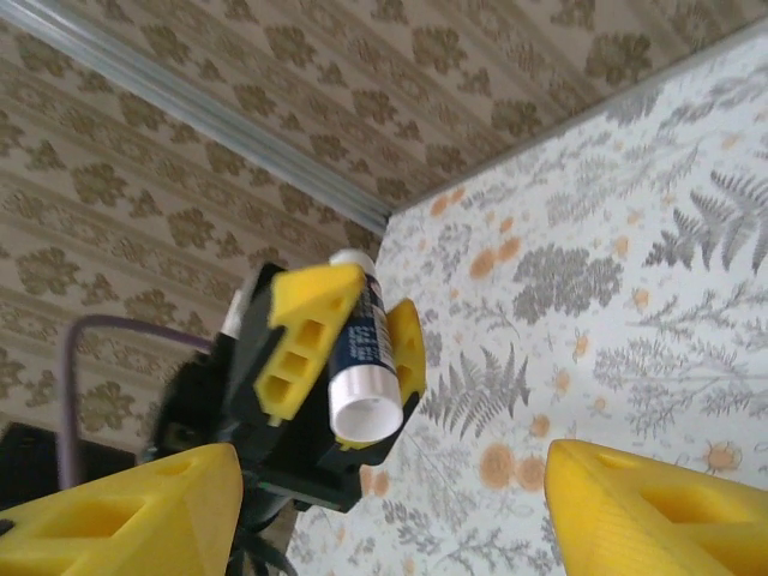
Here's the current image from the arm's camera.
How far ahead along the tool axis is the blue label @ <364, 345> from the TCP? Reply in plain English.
0.077 m along the approach axis.
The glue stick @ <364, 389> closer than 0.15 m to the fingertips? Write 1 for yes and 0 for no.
1
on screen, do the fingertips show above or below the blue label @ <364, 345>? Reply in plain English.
In the picture, the fingertips are below the blue label @ <364, 345>.
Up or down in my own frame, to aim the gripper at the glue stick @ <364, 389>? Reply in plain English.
It's down in the gripper's frame.
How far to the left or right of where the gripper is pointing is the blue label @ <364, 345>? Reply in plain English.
0.009 m left.
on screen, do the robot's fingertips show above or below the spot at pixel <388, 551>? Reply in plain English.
The robot's fingertips appear above the spot at pixel <388, 551> in the picture.
